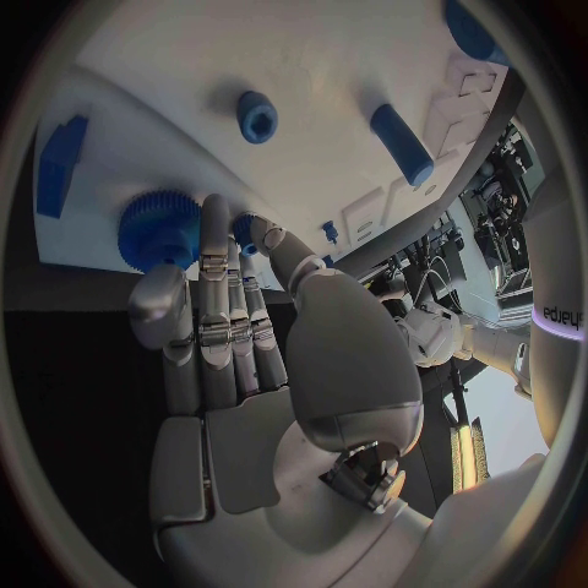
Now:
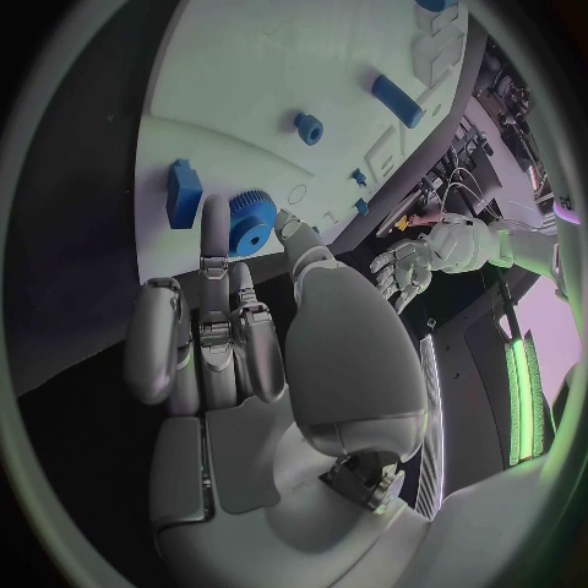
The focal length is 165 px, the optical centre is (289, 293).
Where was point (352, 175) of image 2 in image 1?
[322, 226]
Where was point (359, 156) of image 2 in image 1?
[335, 207]
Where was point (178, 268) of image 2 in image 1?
[81, 260]
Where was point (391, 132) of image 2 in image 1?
[378, 194]
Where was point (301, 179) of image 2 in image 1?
[252, 205]
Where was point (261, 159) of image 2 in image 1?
[191, 153]
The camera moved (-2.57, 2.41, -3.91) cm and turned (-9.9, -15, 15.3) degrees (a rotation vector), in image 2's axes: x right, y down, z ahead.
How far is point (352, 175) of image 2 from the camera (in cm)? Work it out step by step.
Same point in image 1: (322, 226)
Lens distortion: too large to triangulate
Estimated depth ~ 19.7 cm
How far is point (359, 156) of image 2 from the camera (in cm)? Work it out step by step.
Same point in image 1: (335, 207)
Lens distortion: too large to triangulate
Estimated depth ~ 16.8 cm
